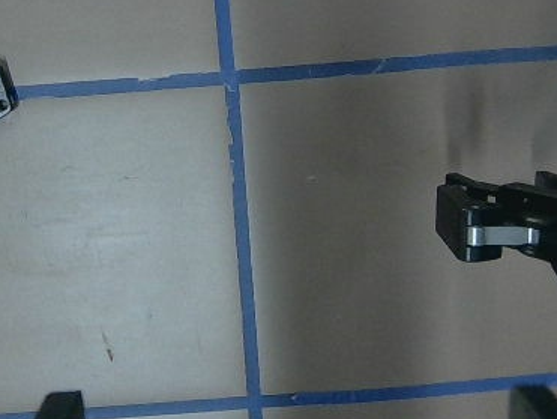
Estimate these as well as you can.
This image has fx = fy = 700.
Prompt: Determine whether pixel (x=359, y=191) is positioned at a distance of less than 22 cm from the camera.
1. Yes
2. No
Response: 2

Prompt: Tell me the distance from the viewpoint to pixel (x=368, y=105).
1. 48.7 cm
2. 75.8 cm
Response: 1

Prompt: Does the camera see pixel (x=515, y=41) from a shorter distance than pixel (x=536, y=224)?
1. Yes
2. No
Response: 2

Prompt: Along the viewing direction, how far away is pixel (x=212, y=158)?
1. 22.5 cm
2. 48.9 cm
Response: 2

